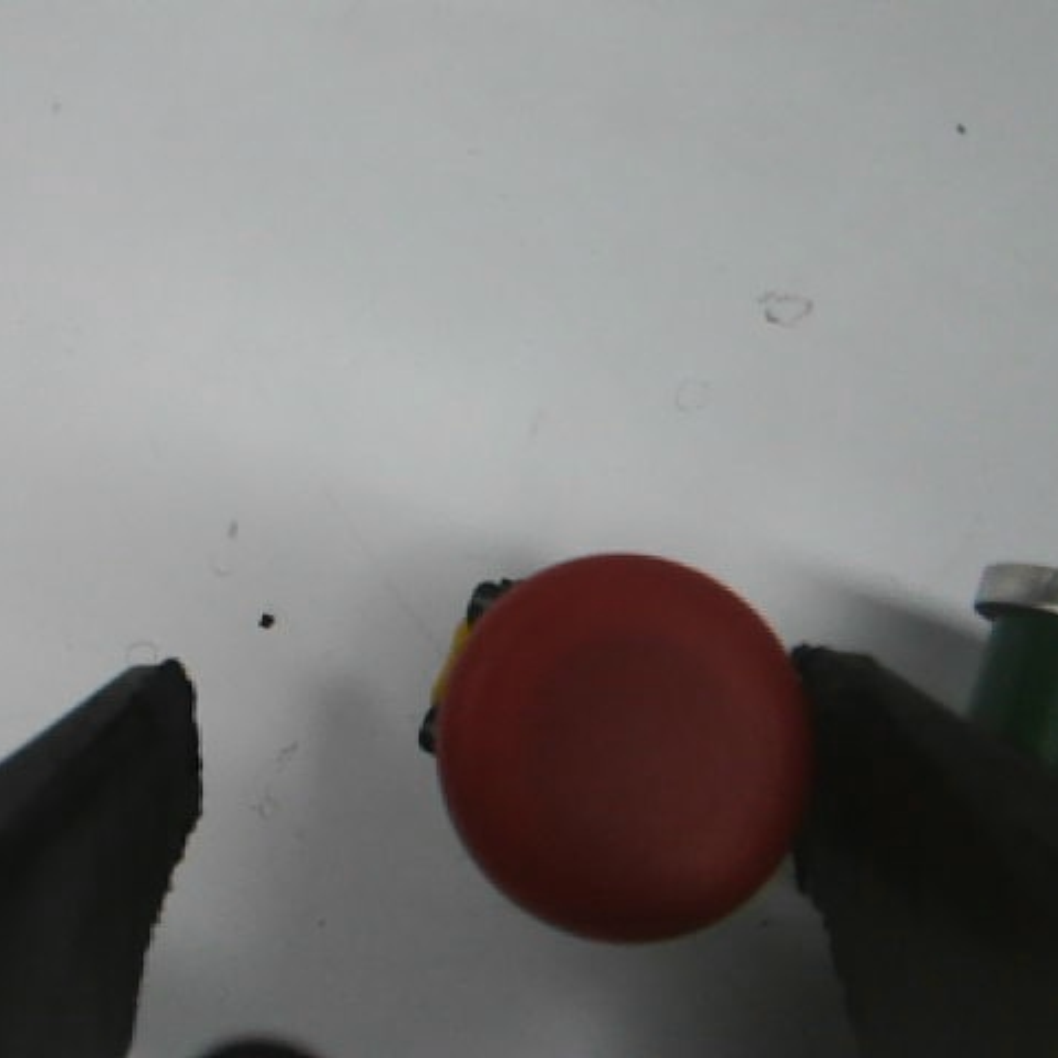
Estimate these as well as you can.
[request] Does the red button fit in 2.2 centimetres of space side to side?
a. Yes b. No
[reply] b
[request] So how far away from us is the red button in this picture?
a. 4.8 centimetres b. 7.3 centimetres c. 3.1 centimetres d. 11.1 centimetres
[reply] d
